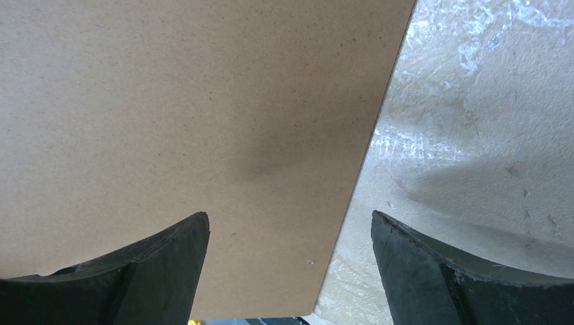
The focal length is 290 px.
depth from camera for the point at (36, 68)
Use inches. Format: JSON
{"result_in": 6}
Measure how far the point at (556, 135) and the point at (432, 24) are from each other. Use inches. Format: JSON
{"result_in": 2}
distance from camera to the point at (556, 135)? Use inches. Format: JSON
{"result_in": 4}
